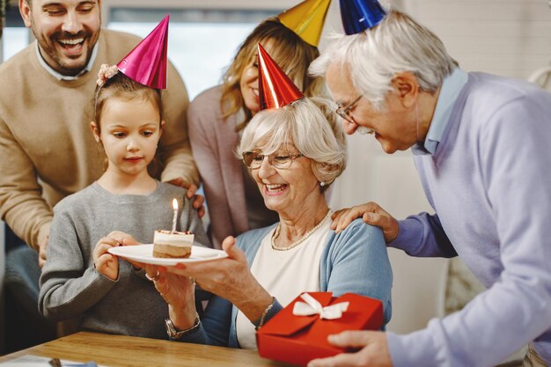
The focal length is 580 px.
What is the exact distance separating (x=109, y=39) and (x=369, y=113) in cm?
118

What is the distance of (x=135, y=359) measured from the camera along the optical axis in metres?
1.39

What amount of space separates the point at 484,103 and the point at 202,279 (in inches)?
28.8

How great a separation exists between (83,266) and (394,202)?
1.20 meters

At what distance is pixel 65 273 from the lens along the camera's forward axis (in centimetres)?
172

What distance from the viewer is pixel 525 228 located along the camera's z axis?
1.08 metres

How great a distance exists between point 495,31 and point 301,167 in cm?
119

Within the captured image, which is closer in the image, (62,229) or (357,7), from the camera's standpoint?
(357,7)

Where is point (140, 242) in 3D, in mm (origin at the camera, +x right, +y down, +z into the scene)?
(-419, 183, 1806)

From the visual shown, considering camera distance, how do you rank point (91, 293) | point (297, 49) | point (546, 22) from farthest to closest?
1. point (546, 22)
2. point (297, 49)
3. point (91, 293)

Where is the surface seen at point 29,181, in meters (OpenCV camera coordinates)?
(-0.89, -0.01, 2.10)

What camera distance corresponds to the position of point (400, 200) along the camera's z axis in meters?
2.29

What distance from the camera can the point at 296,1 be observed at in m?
2.36

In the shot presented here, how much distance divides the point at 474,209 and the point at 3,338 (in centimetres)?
197

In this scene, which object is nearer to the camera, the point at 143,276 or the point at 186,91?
the point at 143,276

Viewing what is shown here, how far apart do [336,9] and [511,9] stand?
2.31 feet

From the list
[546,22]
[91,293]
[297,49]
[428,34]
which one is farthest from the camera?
[546,22]

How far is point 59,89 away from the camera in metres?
2.02

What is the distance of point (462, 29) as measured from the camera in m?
2.34

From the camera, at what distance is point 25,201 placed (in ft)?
6.85

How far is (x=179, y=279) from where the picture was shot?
5.22 ft

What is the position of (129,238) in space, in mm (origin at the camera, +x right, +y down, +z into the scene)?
(-396, 151, 1584)

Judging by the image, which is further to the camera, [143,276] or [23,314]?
[23,314]
